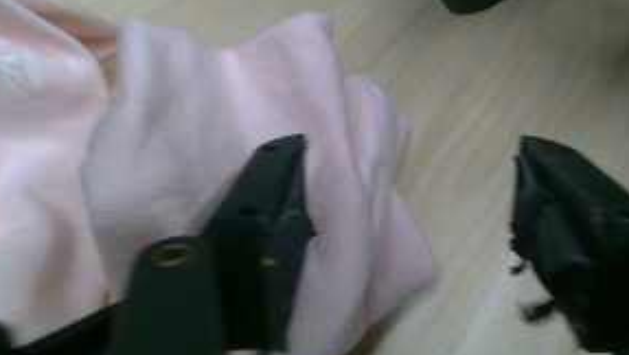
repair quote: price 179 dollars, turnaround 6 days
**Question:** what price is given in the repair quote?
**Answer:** 179 dollars

**Question:** Can you estimate how far pixel <395, 31> is from the fabric at pixel <237, 150>?
**Answer:** about 11.4 cm

**Question:** what depth is pixel <511, 189> at
**Answer:** about 16.0 cm

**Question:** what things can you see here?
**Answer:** pink fabric, black gripper fingers and a pale wood-grain surface.

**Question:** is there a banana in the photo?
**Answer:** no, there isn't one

**Question:** what depth is the fabric at pixel <237, 150> at
**Answer:** about 9.6 cm

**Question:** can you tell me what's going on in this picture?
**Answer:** a black gripper is open over some soft pink fabric lying on a light wood-look surface.

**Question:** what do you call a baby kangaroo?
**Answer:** a baby kangaroo is called a joey.

